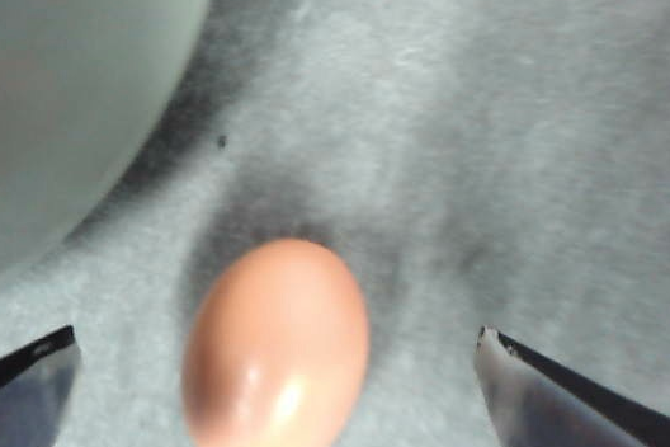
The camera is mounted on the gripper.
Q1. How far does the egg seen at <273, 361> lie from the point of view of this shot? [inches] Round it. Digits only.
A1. 5

